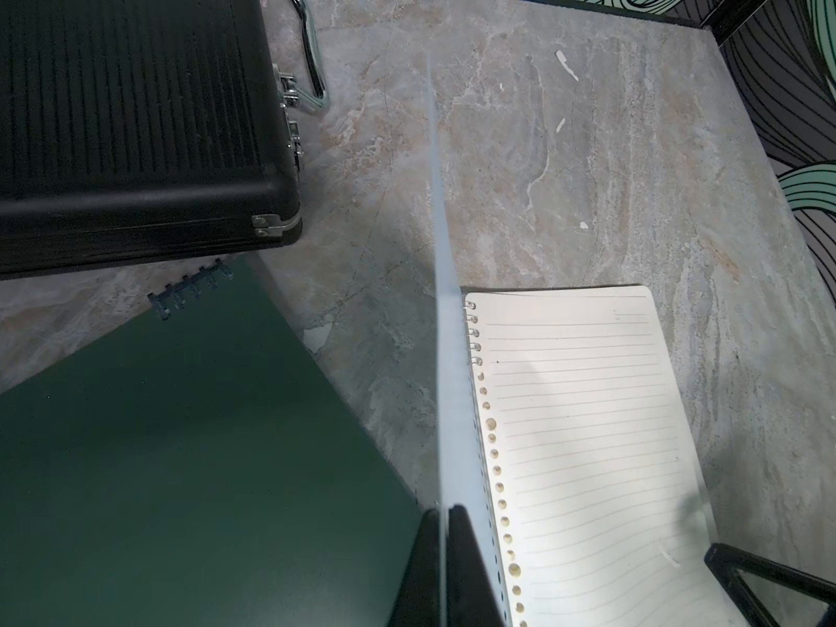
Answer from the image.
Query: To move the view from the beige notebook seen at (599,506) over to the dark green notebook seen at (174,484), should the frame pan left or right? Return JSON.
Result: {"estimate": "left"}
Query: Would moving the gripper left in the camera's view bring it closer to the dark green notebook seen at (174,484)? Return JSON.
Result: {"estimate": "yes"}
Query: If a hook dragged the beige notebook seen at (599,506) horizontally until it lined up with the picture's centre, would it move left or right? Return JSON.
Result: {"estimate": "left"}
Query: To centre the black case seen at (122,155) in a zoomed-in view, which direction should the view window pan, right or left? Return JSON.
Result: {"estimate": "left"}
Query: A person stands in front of the camera, facing it. Which of their hands, left or right, is farther from the black case seen at (122,155)? Return JSON.
Result: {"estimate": "left"}
